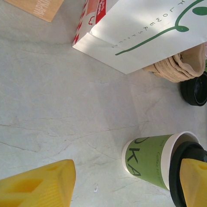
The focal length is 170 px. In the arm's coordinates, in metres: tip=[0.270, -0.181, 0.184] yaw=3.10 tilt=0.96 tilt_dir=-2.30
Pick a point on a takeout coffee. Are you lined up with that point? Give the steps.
Takeout coffee: at (163, 160)
Where the gripper would land, going straight down: (39, 154)
Error right in the image: about 0.118 m
Error up in the image: about -0.007 m
Image right, in the arm's axes = (cos(yaw), sin(yaw)) = (cos(3.10), sin(3.10)) = (-0.999, 0.042)
Image up, in the arm's axes = (-sin(yaw), cos(yaw)) = (-0.042, -0.999)
Move = error right * image right + error up * image up = 0.118 * (-0.999, 0.042) + (-0.007) * (-0.042, -0.999) = (-0.118, 0.012) m
Target = tip + move = (0.270, -0.181) + (-0.118, 0.012) = (0.152, -0.169) m
Length of the move = sqrt((-0.118)^2 + 0.012^2) = 0.119 m
Lined up (within 0.02 m)? 0.119 >= 0.02, so no
